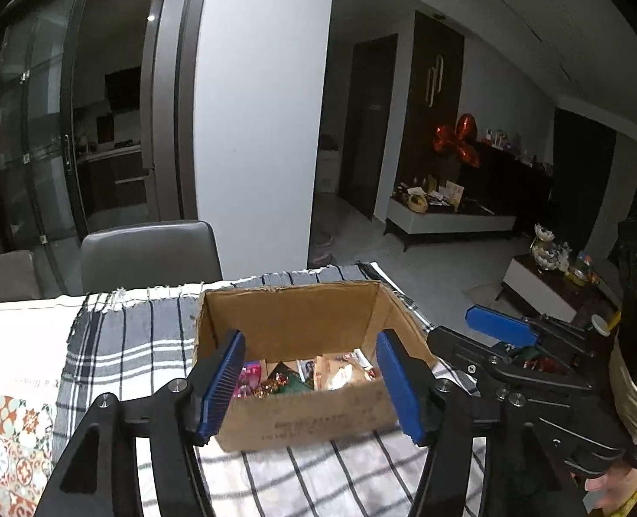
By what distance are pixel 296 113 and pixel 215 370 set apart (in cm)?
125.1

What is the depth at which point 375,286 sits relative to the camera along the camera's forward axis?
34.8 centimetres

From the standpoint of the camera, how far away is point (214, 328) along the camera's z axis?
31.9cm

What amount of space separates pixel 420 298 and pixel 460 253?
41.49 inches

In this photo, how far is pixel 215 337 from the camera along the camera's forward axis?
1.063 ft

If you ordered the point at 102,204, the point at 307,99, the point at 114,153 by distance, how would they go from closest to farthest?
the point at 307,99, the point at 114,153, the point at 102,204

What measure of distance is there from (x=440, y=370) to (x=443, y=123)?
98.72 inches

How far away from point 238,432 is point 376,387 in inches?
5.69

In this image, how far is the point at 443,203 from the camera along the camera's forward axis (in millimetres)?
2255

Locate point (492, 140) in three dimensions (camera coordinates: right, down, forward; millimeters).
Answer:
(1992, -1366, 2356)

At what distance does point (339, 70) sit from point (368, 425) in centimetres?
366.3

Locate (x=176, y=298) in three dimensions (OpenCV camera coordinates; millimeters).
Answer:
(-292, 80, 488)

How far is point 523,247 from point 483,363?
12.705 ft

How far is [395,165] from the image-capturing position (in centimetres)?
235.5

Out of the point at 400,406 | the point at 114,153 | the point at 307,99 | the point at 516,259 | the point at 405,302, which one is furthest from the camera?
the point at 114,153

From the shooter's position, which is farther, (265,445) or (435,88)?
(435,88)

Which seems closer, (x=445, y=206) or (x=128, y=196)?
(x=445, y=206)

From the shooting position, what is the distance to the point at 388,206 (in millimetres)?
2504

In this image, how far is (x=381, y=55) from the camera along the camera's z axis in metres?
2.159

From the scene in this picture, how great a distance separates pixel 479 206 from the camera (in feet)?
8.606

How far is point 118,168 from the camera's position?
235.5cm

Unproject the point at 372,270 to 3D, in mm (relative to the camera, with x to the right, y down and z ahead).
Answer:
(131, 29, 640)

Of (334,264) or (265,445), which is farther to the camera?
(334,264)
